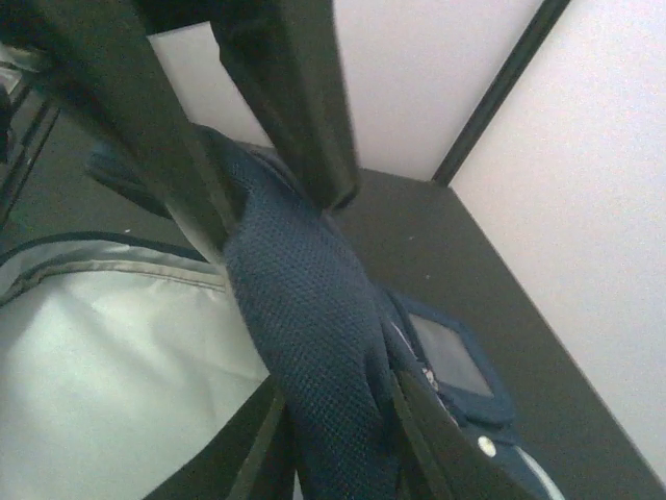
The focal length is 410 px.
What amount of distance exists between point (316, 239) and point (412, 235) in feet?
1.99

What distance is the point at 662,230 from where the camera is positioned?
0.52 metres

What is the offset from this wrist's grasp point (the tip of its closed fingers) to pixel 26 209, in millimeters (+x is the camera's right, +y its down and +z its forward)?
(-317, -76, 323)

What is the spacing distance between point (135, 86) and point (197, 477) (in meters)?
0.06

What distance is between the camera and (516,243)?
725 mm

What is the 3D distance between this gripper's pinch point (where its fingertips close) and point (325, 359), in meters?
0.02

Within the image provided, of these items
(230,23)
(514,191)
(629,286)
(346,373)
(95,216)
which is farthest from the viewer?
(514,191)

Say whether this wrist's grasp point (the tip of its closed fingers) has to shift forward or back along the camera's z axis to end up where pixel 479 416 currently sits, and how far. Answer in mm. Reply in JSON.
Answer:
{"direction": "forward", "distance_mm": 232}

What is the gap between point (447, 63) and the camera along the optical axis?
0.74 metres

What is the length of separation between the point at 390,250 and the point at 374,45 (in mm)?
350

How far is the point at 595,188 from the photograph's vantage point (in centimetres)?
60.4

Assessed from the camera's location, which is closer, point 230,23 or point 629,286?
point 230,23

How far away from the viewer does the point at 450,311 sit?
1.857ft

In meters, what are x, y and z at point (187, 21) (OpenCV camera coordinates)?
(-0.040, -0.066, 0.115)

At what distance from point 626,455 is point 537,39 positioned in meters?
0.67

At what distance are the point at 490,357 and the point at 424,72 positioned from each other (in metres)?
0.51

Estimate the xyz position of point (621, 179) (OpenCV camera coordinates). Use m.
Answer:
(0.415, -0.102, 0.571)

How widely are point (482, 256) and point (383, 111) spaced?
0.33 meters

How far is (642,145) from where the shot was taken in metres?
0.55

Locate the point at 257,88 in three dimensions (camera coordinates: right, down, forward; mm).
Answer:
(-17, -40, 99)

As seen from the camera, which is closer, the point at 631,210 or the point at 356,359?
the point at 356,359

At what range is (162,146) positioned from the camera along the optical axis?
0.07 m

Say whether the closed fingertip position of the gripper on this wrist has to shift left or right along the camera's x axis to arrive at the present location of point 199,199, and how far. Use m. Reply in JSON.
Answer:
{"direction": "left", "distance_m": 0.025}

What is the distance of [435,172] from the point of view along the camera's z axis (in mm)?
913

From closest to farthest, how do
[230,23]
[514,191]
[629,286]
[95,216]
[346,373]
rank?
[346,373] → [230,23] → [95,216] → [629,286] → [514,191]

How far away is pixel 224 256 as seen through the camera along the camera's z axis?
3.15 inches

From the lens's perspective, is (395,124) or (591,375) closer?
(591,375)
